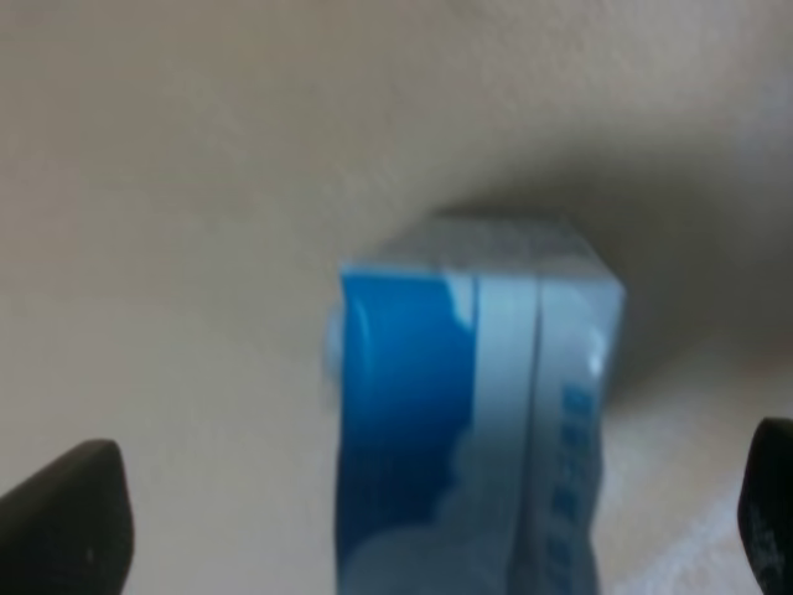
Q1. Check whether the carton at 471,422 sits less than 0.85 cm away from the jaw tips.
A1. No

